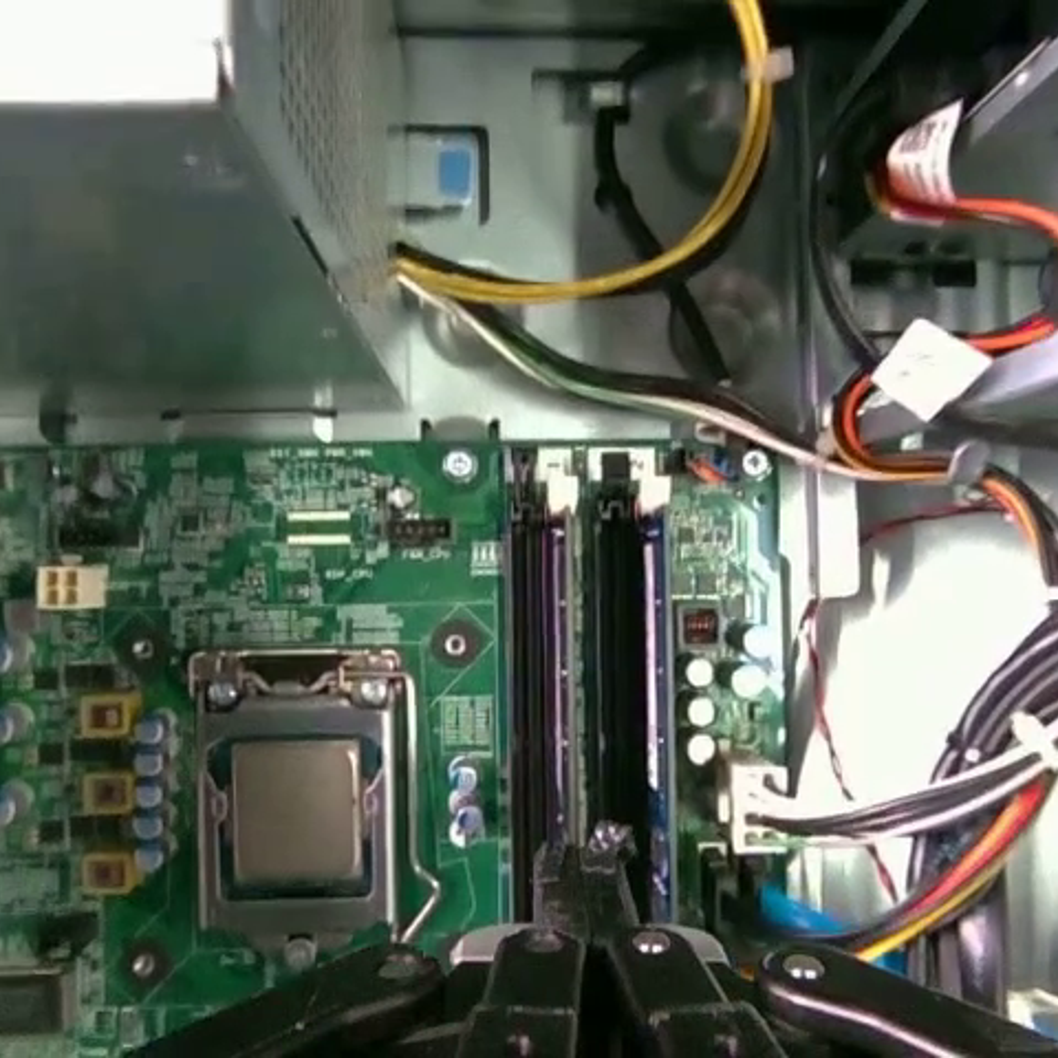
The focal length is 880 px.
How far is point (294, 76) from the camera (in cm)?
9.7
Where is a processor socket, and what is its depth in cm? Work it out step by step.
Pixel: (296, 805)
Opposite edges: (296, 739), (296, 891)
Apparent size = 891 − 739 = 152 px
Physical size ≈ 3.6 cm
Distance = focal length × physical size ÷ apparent size = 880 × 3.6 ÷ 152 = 20.8 cm
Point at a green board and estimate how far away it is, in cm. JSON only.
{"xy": [373, 596], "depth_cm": 21.2}
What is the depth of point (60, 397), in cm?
19.8
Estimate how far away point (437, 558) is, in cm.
21.3
